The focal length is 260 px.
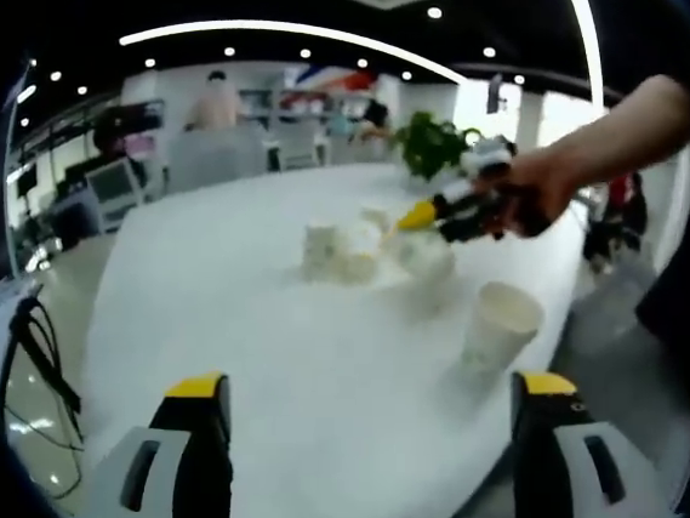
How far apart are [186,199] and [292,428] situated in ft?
3.02

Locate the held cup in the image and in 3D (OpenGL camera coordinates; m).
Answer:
(431, 260), at (0.097, -0.001, -0.280)

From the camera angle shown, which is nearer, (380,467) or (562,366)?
(380,467)

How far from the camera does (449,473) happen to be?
0.15 m

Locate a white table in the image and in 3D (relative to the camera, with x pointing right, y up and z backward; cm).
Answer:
[252, 333], at (-11.4, -9.0, -29.5)

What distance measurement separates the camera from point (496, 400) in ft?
0.67

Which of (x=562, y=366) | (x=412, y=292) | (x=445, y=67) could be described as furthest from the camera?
(x=445, y=67)

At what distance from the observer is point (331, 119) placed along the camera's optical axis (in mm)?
5000

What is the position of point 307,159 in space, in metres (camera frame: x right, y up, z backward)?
(-0.455, 1.173, -2.887)

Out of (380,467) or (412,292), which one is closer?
(380,467)

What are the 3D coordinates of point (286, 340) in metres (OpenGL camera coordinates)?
(-0.069, -0.095, -0.289)

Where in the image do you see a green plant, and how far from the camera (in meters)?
(433, 146), 0.755 meters

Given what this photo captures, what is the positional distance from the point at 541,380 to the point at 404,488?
15.1 centimetres

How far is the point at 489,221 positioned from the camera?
29.1cm

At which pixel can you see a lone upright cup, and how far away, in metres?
(499, 326), 0.176 metres

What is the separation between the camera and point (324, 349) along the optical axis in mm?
278

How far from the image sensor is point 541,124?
339.7cm

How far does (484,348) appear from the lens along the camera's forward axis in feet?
0.64

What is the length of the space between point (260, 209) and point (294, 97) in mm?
4970

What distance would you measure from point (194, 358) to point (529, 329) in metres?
0.34

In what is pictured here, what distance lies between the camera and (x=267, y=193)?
832 mm
